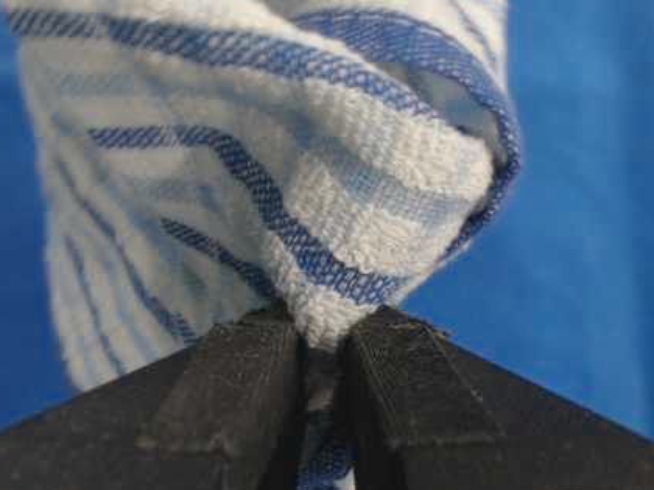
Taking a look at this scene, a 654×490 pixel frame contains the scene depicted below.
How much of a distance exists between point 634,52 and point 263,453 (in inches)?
12.62

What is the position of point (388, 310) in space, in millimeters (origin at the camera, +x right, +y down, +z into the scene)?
(9, 9, 139)

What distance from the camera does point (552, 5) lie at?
0.391 meters

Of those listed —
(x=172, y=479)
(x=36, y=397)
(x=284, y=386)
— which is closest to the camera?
(x=172, y=479)

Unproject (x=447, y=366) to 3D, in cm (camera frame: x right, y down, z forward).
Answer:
(1.4, 1.4, 11.5)

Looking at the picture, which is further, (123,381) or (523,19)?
(523,19)

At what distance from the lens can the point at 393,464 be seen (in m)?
0.090

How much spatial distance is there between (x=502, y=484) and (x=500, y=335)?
0.908ft

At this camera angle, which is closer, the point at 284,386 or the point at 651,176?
the point at 284,386

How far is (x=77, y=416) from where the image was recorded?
0.329 feet

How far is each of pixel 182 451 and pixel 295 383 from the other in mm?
40

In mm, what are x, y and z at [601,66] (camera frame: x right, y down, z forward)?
(106, -69, 385)

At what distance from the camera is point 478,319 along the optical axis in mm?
361

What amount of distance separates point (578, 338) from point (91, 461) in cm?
29.1

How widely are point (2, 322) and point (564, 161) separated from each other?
0.716 feet

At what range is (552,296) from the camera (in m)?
0.363

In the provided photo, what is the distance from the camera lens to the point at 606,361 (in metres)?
0.354

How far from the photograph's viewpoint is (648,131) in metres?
0.378

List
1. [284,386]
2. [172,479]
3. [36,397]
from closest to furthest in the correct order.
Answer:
1. [172,479]
2. [284,386]
3. [36,397]

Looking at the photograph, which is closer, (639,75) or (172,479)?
(172,479)

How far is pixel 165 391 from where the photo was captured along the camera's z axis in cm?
10.9

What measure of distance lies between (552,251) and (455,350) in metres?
0.252

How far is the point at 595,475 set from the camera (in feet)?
0.279
